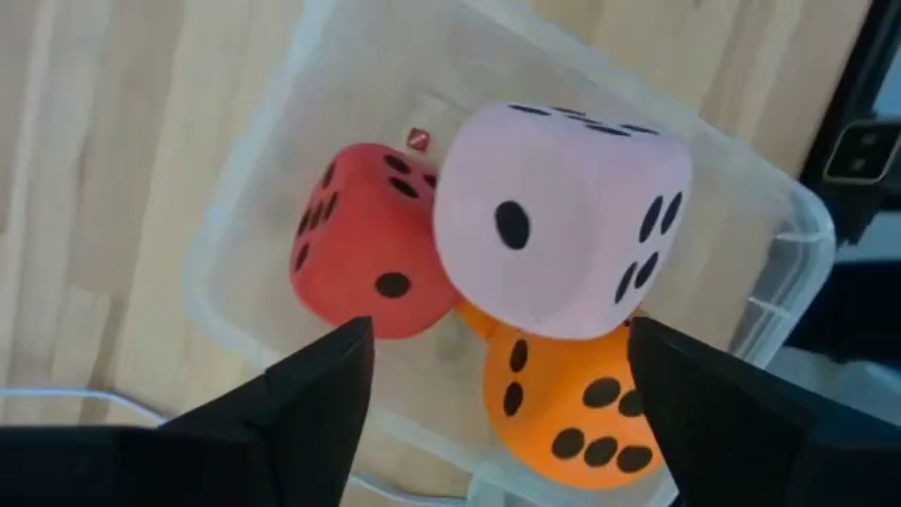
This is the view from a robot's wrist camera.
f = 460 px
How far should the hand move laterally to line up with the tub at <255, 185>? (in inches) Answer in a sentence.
The horizontal offset in the image from the tool tip to the tub at <255, 185> is 6.1 in to the left.
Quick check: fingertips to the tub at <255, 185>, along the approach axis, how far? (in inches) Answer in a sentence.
The tub at <255, 185> lies ahead of the gripper tips, along the gripper axis, by 9.0 in.
